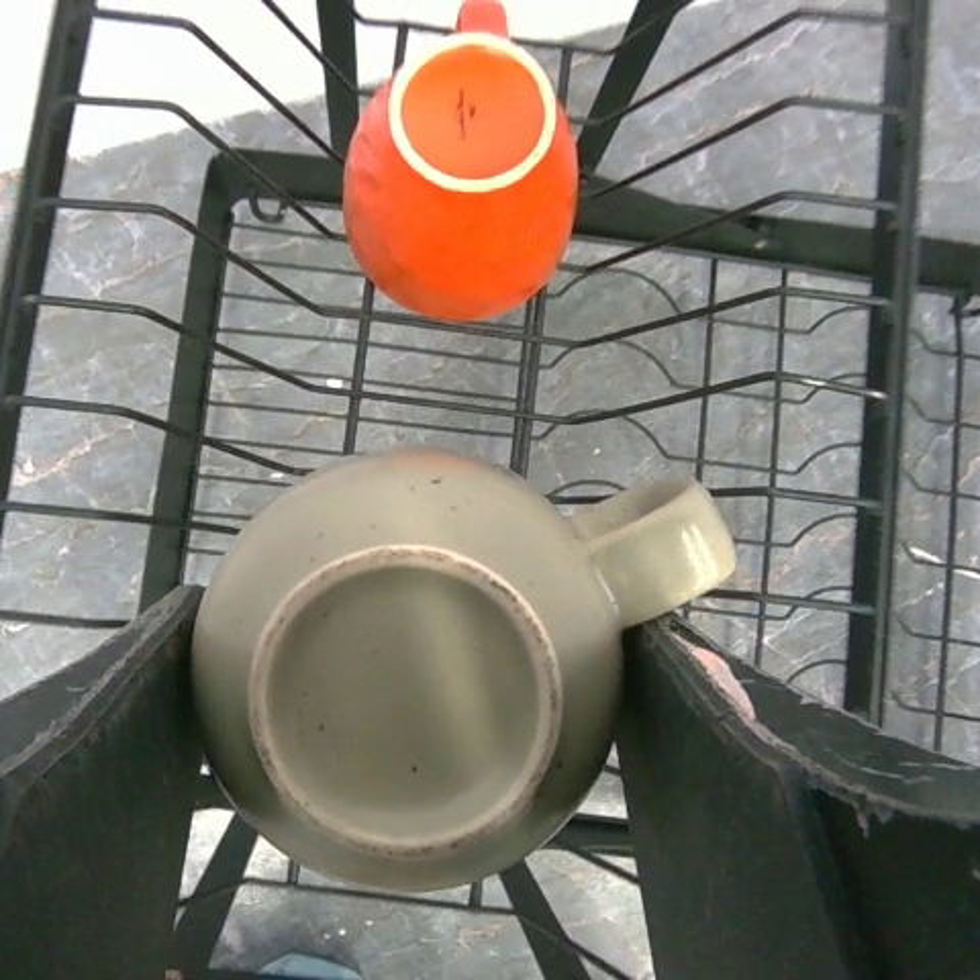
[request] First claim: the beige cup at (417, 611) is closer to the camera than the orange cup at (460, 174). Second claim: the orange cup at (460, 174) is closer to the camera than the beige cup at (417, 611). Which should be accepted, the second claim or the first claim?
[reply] the first claim
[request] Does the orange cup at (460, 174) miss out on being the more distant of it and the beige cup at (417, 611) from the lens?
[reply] no
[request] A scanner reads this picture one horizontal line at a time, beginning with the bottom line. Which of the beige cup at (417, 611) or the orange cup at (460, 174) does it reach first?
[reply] the beige cup
